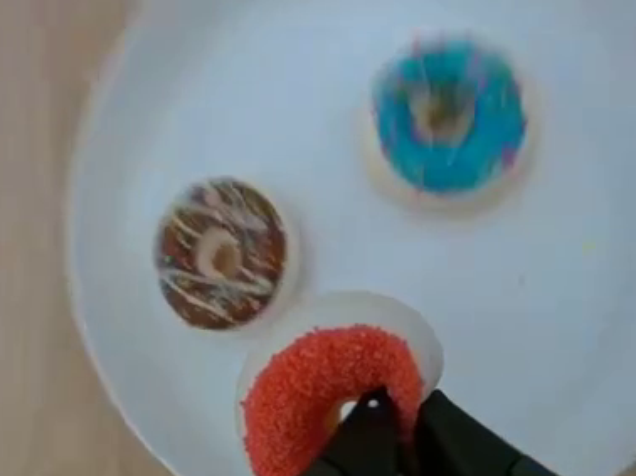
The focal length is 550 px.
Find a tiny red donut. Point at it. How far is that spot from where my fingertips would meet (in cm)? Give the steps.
Where the fingertips would meet: pixel (394, 403), depth ≈ 11.0 cm
Tiny red donut: pixel (337, 362), depth ≈ 10.0 cm
Forward = object depth - fingertip depth = 10.0 - 11.0 = -1.0 cm
Right of the fingertips ≈ -1.1 cm
Down from the fingertips ≈ -0.9 cm
Distance = √(forward² + right² + down²) = √((-1.0)² + (-1.1)² + (-0.9)²) = 1.7 cm
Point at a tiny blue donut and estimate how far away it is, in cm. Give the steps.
Location: (450, 115)
Edge pixels: (431, 42), (466, 191)
Size in the image = √((466 - 431)² + (191 - 42)²) = 153 px
Real size ≈ 4.4 cm
Distance = focal length × real size / size in the image = 550 × 4.4 / 153 = 15.8 cm
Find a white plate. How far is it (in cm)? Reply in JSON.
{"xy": [569, 286], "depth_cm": 15.9}
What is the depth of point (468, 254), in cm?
16.7
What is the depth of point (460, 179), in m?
0.16
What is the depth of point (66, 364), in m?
0.21
